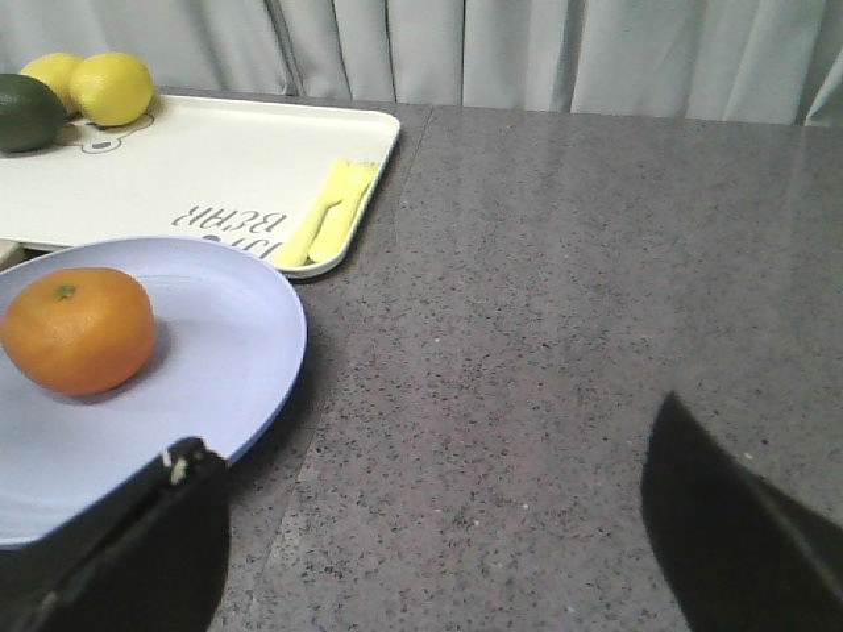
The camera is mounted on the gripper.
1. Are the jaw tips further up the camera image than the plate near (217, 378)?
No.
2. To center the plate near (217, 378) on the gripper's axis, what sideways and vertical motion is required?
12.0 centimeters left, 10.4 centimeters down.
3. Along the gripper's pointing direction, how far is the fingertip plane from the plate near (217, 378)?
23.9 centimeters.
